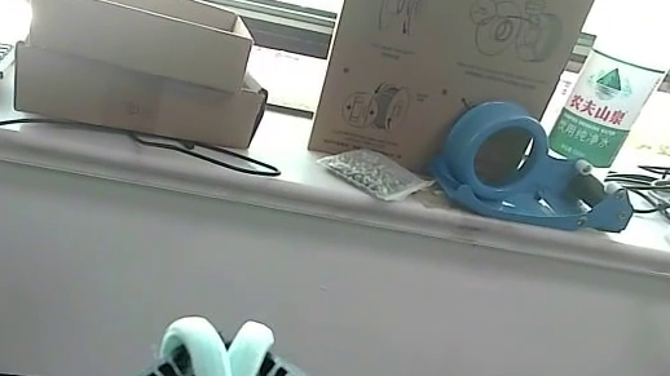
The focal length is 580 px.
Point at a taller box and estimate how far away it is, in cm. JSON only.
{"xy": [450, 48], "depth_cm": 48.2}
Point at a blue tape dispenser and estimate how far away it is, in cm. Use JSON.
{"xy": [514, 163], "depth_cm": 52.6}
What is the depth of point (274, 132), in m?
0.553
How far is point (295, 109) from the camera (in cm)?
63.1
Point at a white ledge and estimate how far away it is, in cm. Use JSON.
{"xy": [230, 182], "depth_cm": 46.0}
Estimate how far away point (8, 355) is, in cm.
56.6
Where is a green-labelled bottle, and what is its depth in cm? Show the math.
Pixel: (605, 100)
Endpoints: (571, 92), (633, 123)
Apparent size = √((633 − 571)² + (123 − 92)²) = 69 px
Real size ≈ 6.7 cm
Distance from the camera = focal length × real size / apparent size = 580 × 6.7 / 69 = 56.3 cm
